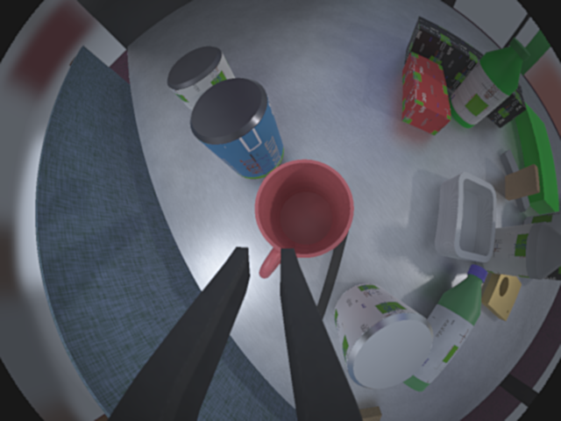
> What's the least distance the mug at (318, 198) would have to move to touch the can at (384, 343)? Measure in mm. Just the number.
62
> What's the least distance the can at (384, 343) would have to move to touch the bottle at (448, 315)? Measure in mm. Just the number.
44
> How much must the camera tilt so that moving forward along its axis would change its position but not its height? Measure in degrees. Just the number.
79
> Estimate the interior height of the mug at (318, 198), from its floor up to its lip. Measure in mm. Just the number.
87
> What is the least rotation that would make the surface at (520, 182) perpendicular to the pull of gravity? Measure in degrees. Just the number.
90
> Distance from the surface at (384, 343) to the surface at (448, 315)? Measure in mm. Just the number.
130
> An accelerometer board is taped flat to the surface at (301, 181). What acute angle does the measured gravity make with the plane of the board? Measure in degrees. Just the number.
3
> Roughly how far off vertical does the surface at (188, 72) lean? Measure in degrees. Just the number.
90
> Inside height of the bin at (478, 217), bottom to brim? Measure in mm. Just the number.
35
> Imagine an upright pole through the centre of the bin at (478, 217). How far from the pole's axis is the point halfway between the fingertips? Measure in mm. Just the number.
250
